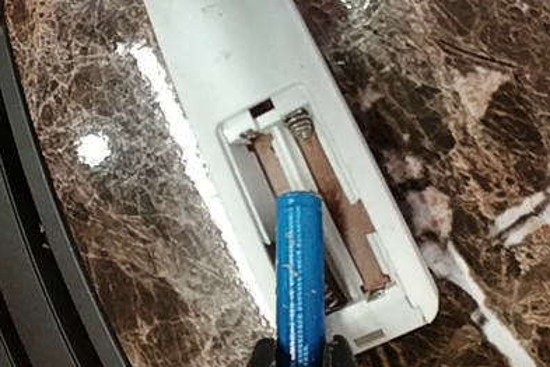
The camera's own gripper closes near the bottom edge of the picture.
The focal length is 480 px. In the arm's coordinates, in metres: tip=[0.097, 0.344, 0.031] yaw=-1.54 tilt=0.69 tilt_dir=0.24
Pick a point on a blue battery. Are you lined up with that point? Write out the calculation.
Blue battery: at (301, 224)
Spot straight below the gripper: (300, 356)
Error right in the picture ≈ 0.001 m
Error up in the picture ≈ 0.029 m
Picture right, in the arm's axes = (cos(yaw), sin(yaw)) = (cos(-1.54), sin(-1.54)) = (0.031, -1.000)
Picture up, in the arm's axes = (-sin(yaw), cos(yaw)) = (1.000, 0.031)
Move = error right × picture right + error up × picture up = 0.001 × (0.031, -1.000) + 0.029 × (1.000, 0.031) = (0.029, 0.000) m
New position = tip + move = (0.097, 0.344) + (0.029, 0.000) = (0.126, 0.344) m
Distance to move = √(0.029² + 0.000²) = 0.029 m
Lined up (within 0.02 m)? 0.029 ≥ 0.02, so no
